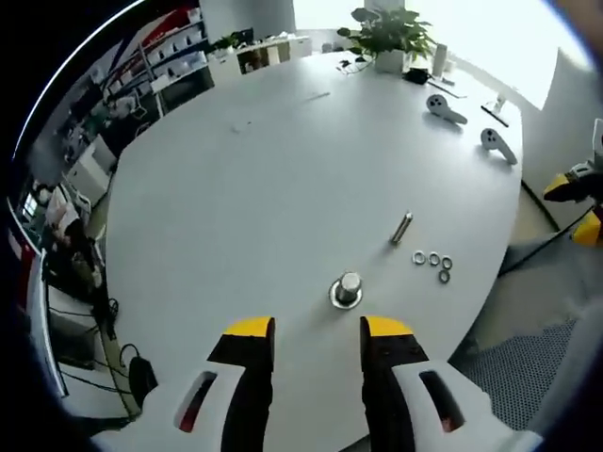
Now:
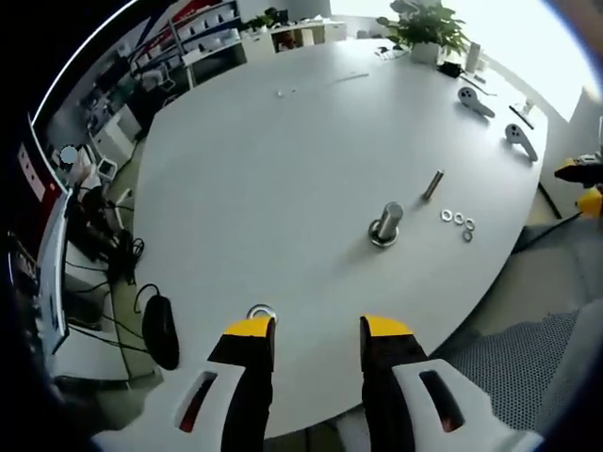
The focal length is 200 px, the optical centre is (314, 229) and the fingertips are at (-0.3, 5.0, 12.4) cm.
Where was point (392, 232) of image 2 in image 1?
[354, 296]
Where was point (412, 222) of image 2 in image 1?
[380, 271]
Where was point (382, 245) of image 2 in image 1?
[345, 307]
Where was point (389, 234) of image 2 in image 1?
[351, 298]
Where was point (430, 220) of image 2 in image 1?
[400, 266]
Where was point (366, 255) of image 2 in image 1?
[330, 317]
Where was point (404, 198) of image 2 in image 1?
[371, 244]
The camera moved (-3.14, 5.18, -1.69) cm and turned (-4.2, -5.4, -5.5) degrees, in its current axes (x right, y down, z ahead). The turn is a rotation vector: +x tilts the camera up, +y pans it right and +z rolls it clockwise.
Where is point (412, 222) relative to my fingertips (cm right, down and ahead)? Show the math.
Same point in image 1: (380, 271)
Lens distortion: too large to triangulate
Estimated depth ≈ 23.8 cm
Right of the camera ≈ 12.7 cm
Down from the camera ≈ -0.9 cm
Offset = (right, down, depth) − fingertips = (12.7, -0.9, 23.8) − (-0.3, 5.0, 12.4) = (13.0, -5.9, 11.4) cm
Is that point where the fingertips would close? no
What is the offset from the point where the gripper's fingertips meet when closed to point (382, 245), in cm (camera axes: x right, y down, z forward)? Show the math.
Same point in image 1: (345, 307)
Lens distortion: too large to triangulate
Estimated depth ≈ 22.1 cm
Right of the camera ≈ 7.8 cm
Down from the camera ≈ 1.8 cm
Offset = (right, down, depth) − fingertips = (7.8, 1.8, 22.1) − (-0.3, 5.0, 12.4) = (8.1, -3.2, 9.7) cm
Is that point where the fingertips would close? no
